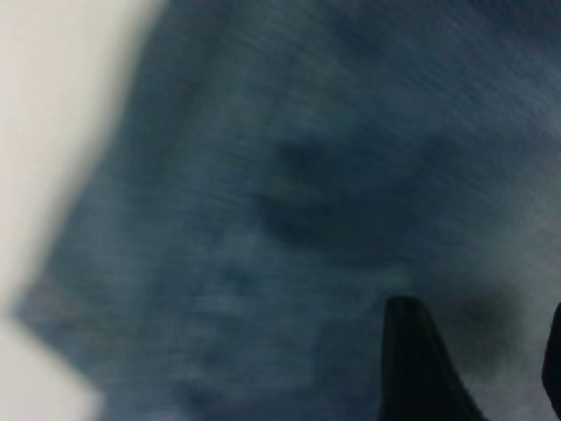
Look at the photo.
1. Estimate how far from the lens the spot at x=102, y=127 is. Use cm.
16.1
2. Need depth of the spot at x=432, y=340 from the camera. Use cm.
10.4
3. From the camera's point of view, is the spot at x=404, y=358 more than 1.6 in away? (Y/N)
Y
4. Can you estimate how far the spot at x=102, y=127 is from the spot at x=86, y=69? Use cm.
1.8
